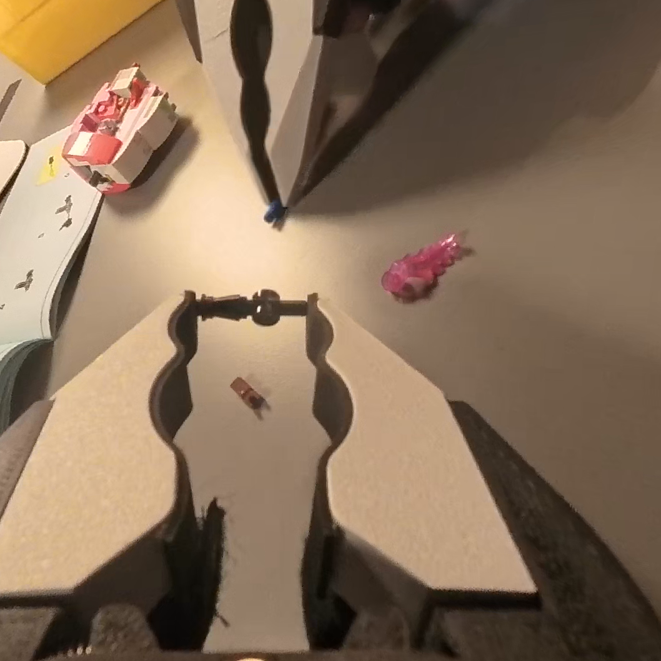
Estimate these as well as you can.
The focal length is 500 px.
The range from the camera to the dark rod at <240, 306> is 0.139m.
The camera sees the spot at <648, 135> at a depth of 0.170m.
The range from the camera to the spot at <188, 635> is 0.148m.
The camera depth at the spot at <184, 127> is 0.293m.
Of the pair the spot at <368, 450> and the spot at <62, 357>, the one farther out is the spot at <62, 357>.
Along the camera's viewing axis, the spot at <115, 258> is 0.263m out.
